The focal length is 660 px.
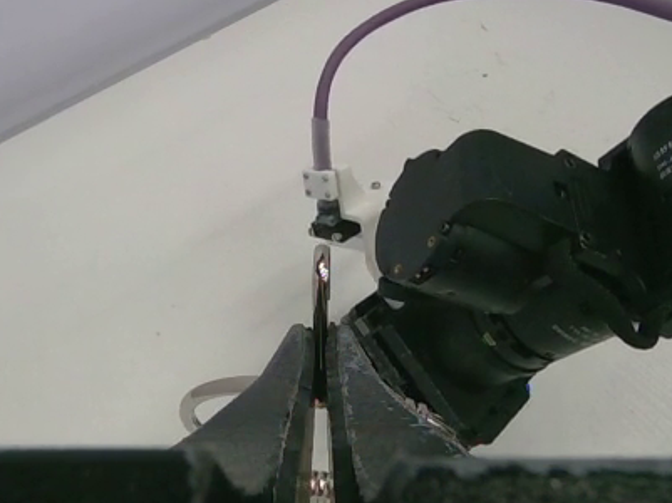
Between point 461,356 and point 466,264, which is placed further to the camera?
point 461,356

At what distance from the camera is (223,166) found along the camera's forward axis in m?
0.63

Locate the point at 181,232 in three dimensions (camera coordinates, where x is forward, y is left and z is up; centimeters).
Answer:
(58.5, 13.8, 1.7)

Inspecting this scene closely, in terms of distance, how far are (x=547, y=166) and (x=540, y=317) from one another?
63 mm

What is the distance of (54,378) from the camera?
0.51 metres

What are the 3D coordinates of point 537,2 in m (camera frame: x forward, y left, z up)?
(0.748, -0.228, 0.283)

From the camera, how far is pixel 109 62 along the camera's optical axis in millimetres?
722

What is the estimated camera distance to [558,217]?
24.4cm

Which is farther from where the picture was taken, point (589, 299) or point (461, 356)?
point (461, 356)

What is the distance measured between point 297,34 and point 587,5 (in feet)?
1.07

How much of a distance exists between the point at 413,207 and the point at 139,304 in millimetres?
344

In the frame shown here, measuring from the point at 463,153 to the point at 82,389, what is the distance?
0.38 meters

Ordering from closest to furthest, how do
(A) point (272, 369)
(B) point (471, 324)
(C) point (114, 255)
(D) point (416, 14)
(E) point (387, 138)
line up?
(A) point (272, 369), (B) point (471, 324), (C) point (114, 255), (E) point (387, 138), (D) point (416, 14)

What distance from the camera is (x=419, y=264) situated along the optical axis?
252 millimetres

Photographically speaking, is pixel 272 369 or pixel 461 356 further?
pixel 461 356

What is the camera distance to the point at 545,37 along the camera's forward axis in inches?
28.04

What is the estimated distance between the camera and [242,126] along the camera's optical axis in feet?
2.16

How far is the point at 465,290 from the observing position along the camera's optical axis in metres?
0.26

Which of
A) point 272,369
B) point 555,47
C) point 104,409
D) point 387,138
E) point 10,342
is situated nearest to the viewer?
point 272,369

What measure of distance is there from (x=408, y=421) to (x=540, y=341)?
21.3 centimetres

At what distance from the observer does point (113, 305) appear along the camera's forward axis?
54.4cm

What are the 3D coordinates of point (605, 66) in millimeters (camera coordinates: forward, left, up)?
(679, -278, 191)

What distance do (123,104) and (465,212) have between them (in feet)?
1.78
